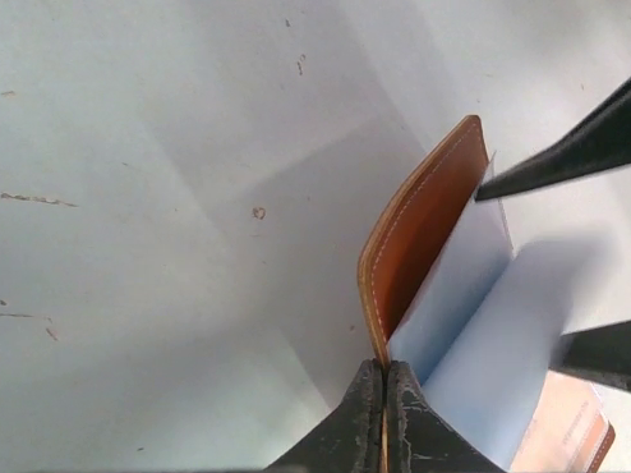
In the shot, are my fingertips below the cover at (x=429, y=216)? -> yes
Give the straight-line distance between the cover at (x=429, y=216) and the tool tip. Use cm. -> 4.5 cm
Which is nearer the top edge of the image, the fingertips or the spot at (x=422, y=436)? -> the fingertips
